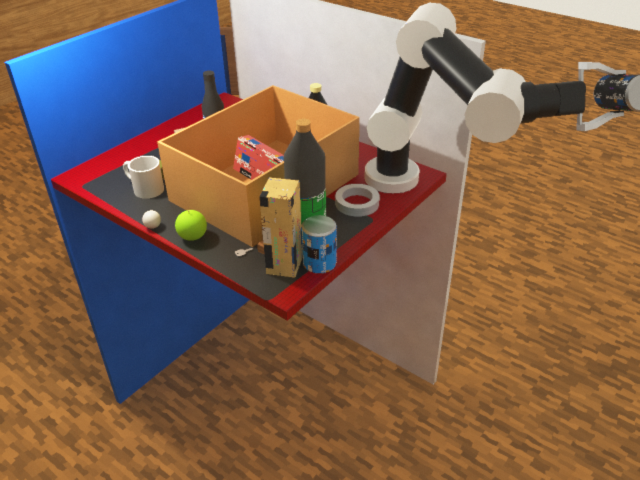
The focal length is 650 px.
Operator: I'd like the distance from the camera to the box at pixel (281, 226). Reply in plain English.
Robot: That's 1.33 m.
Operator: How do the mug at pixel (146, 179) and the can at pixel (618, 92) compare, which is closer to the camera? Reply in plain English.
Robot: The can sits closer.
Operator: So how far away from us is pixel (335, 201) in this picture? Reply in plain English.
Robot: Looks like 1.64 m.
